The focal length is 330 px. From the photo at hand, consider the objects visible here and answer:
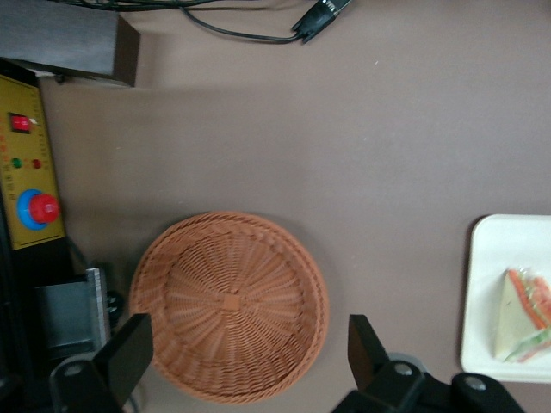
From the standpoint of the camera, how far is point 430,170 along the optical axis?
506mm

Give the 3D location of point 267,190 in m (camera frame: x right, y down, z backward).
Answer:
(-0.016, -0.032, -0.518)

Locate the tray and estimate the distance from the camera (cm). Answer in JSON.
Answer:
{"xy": [508, 259], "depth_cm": 51.2}

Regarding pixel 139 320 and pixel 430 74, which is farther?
pixel 430 74

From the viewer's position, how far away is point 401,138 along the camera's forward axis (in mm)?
502

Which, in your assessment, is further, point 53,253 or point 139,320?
point 53,253

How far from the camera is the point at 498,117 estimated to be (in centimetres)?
49.3

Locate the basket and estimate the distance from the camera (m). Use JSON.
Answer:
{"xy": [228, 305], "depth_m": 0.521}

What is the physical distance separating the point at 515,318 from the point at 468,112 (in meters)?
0.308

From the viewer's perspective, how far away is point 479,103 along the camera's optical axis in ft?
1.616

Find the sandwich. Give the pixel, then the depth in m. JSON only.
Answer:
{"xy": [524, 317], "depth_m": 0.454}

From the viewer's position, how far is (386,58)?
19.34 inches

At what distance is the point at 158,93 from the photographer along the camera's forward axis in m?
0.510

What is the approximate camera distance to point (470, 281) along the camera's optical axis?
515mm

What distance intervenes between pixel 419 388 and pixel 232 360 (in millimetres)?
495

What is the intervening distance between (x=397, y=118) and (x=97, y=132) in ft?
1.516

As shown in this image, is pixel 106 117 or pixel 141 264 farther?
pixel 106 117

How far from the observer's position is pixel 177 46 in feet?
1.648

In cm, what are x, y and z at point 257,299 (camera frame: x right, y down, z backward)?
(-3.1, 13.8, -51.9)

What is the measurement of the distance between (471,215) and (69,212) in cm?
63.4
